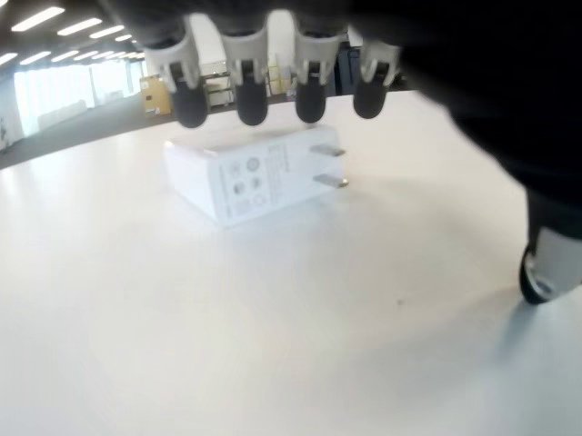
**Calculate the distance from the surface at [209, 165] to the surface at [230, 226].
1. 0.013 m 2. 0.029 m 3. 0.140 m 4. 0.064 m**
2

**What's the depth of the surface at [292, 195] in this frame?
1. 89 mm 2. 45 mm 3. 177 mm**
3

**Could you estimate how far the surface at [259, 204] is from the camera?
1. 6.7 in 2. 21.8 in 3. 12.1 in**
1

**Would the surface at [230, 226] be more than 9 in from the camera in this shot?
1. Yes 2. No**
2

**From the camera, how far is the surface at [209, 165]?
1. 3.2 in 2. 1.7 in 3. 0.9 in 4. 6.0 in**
4

